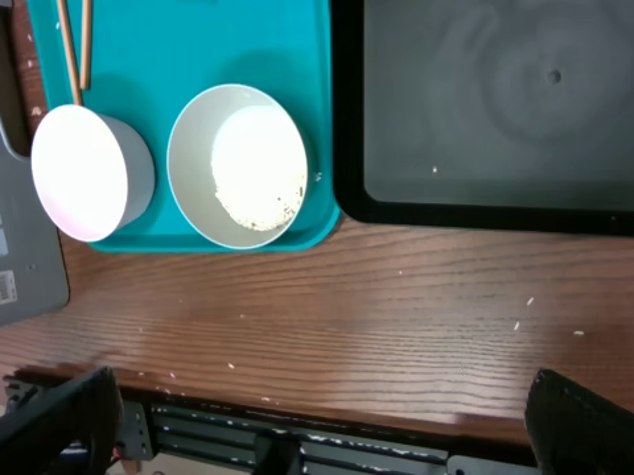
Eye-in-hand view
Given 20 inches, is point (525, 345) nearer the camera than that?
Yes

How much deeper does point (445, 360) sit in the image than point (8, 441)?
by 10.5 inches

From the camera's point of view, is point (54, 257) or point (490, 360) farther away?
The farther one is point (54, 257).

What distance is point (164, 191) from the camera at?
15.8 inches, roughly.

